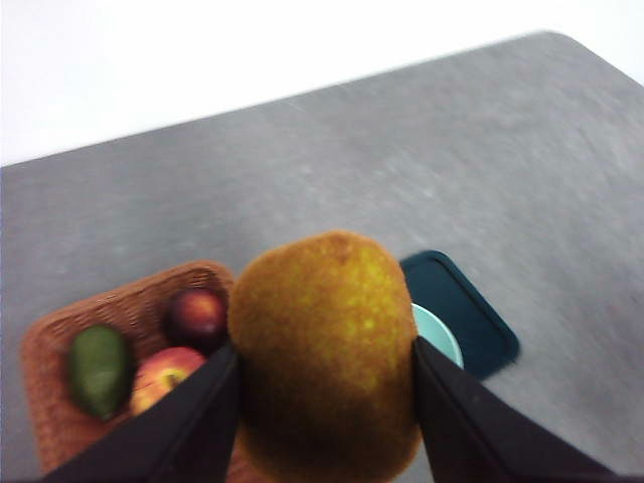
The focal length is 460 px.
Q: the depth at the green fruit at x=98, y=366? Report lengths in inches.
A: 15.6
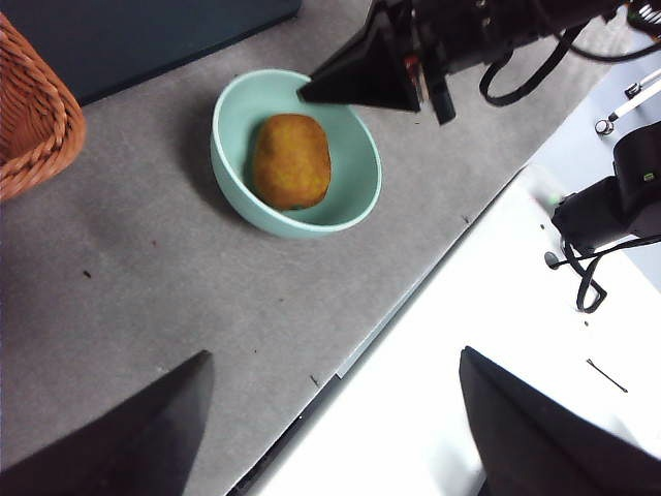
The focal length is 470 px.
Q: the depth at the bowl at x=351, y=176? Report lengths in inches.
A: 13.9
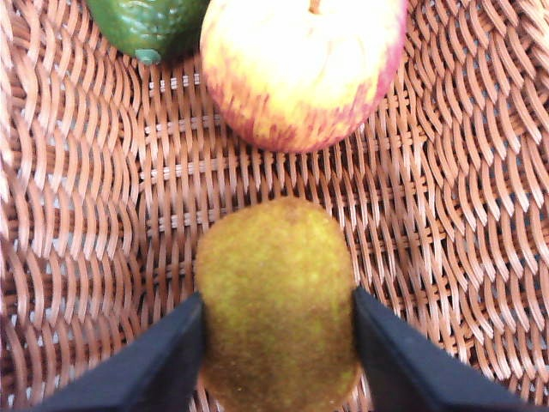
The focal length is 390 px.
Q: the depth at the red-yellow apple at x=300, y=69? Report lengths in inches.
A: 4.6
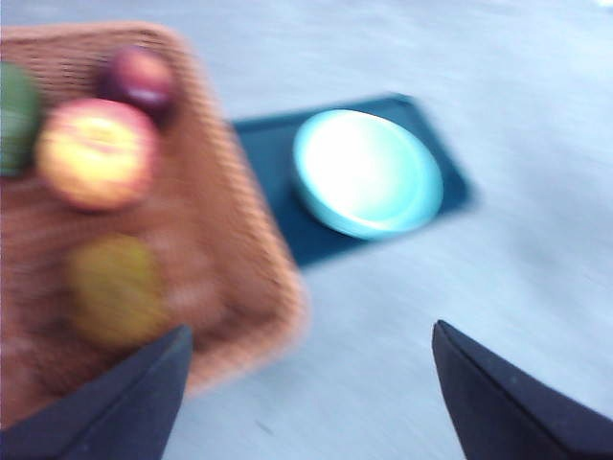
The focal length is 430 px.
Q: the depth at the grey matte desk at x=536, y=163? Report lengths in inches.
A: 21.3
